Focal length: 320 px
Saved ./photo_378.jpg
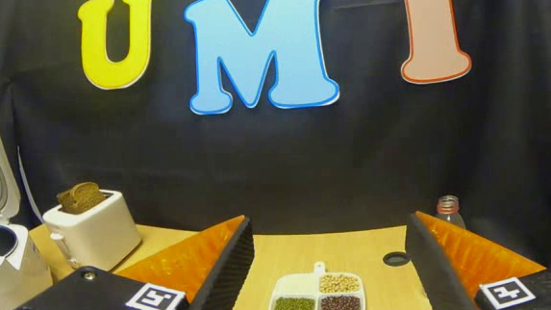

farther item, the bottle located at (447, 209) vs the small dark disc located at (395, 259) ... small dark disc
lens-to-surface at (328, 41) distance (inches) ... 22.9
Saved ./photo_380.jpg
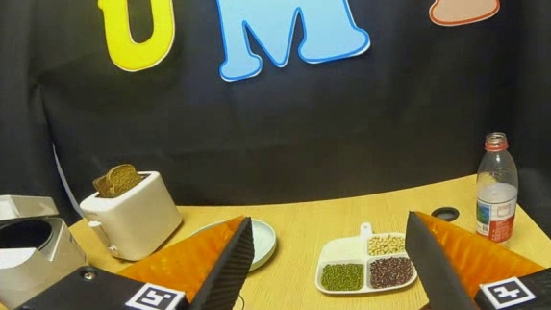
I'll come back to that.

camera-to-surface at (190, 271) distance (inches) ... 4.3
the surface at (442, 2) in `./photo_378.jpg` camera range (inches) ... 19.1
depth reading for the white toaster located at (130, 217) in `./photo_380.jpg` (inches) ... 23.8
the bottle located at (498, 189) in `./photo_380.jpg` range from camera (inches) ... 13.3
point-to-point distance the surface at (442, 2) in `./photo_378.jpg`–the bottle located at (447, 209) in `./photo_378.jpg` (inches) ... 18.2
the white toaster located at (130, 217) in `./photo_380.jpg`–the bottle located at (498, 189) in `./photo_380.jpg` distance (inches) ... 26.2
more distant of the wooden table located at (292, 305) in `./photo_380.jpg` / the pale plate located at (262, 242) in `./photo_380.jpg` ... pale plate
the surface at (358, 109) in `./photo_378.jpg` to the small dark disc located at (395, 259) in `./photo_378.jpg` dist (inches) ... 14.3
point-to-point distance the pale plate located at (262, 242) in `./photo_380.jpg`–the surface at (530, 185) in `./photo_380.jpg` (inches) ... 24.7
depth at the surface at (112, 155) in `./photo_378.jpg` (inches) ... 32.6
